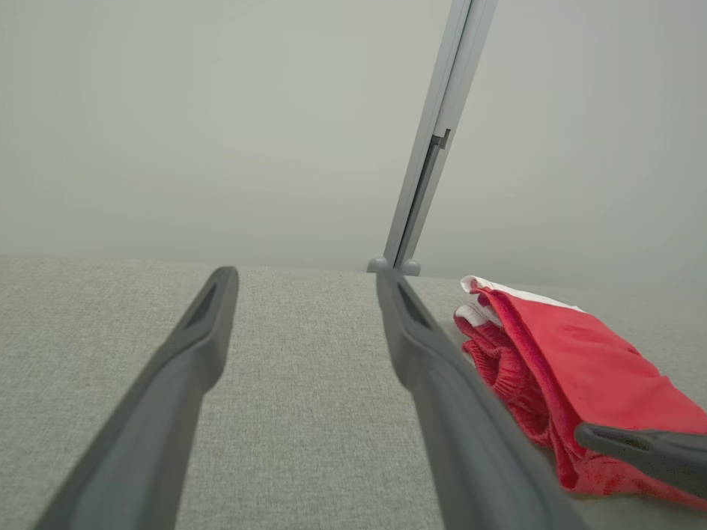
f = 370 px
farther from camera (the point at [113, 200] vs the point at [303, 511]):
The point at [113, 200]
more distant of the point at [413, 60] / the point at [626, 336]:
The point at [413, 60]
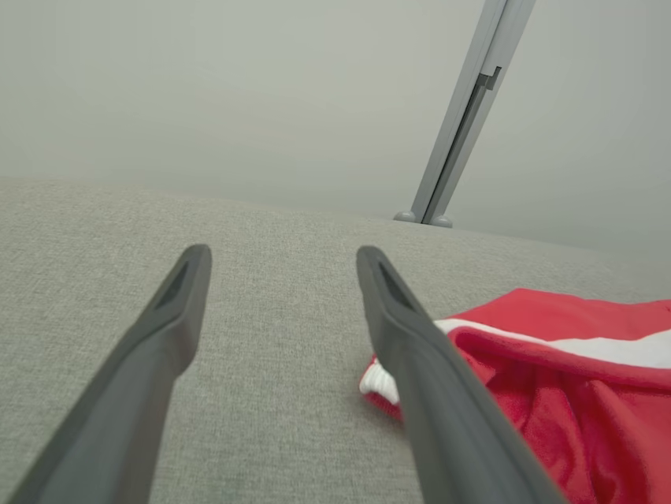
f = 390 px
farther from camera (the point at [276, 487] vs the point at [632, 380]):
The point at [632, 380]
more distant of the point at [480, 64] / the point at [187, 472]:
The point at [480, 64]
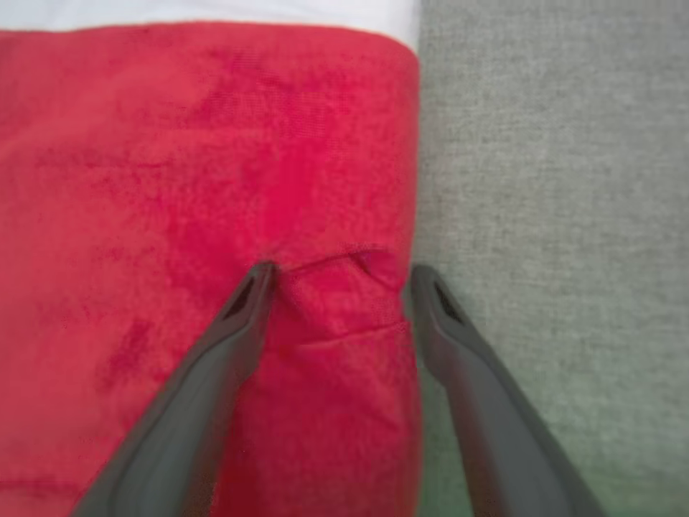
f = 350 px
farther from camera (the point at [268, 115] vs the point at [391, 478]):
The point at [268, 115]
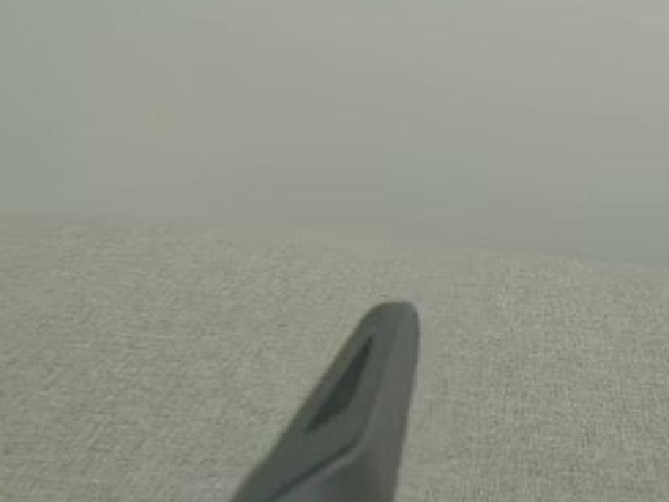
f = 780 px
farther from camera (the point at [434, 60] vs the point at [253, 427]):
The point at [434, 60]
